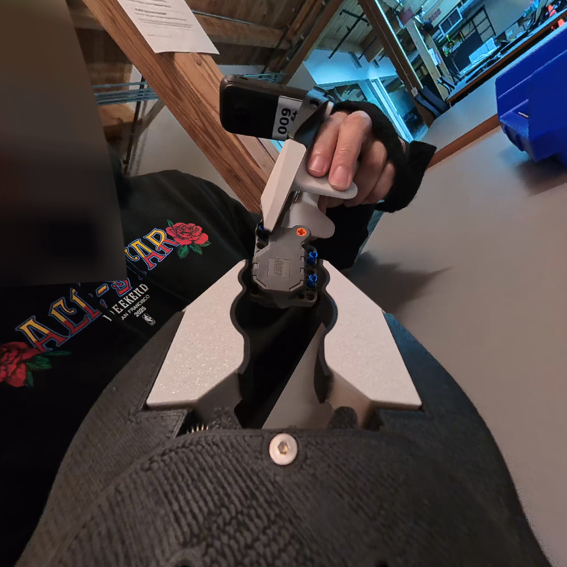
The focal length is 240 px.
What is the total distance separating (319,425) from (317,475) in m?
0.160

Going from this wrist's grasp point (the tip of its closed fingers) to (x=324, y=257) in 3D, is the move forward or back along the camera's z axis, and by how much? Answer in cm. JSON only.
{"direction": "forward", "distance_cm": 22.4}

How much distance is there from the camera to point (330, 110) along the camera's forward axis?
0.203 m

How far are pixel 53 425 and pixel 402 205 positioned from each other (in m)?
0.372

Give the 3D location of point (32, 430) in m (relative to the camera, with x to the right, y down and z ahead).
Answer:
(-0.207, 0.121, 0.196)

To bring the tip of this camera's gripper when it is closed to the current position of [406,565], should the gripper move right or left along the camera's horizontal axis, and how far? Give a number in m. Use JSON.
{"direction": "right", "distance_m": 0.019}

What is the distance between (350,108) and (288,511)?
0.911 feet

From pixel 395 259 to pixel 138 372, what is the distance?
0.335 m

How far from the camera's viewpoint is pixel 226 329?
0.276ft

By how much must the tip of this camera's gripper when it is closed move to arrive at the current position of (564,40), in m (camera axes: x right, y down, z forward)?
(0.358, -0.296, 0.150)

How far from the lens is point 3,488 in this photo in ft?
0.600

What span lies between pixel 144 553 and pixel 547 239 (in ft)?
0.934

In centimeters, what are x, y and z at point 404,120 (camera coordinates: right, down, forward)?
(254.1, -342.1, 499.7)

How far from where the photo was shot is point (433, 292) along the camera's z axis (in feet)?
0.738

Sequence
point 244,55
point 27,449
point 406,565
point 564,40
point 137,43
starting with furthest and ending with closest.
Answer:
point 244,55, point 137,43, point 564,40, point 27,449, point 406,565

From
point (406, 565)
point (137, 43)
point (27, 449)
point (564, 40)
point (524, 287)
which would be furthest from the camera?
point (137, 43)

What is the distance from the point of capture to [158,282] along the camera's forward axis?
282mm

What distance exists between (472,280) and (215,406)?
0.231 m

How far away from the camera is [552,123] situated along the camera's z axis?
216mm

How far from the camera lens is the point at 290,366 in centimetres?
30.6

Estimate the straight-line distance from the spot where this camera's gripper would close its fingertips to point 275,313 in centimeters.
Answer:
18.7

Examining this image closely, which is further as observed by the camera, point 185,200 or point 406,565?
point 185,200

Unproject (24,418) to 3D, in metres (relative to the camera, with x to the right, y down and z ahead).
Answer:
(-0.213, 0.111, 0.196)

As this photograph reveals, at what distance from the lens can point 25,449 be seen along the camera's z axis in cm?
19.3

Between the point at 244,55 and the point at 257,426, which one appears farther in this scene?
the point at 244,55

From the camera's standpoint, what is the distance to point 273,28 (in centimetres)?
403.8

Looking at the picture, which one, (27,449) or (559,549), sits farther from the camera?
(27,449)
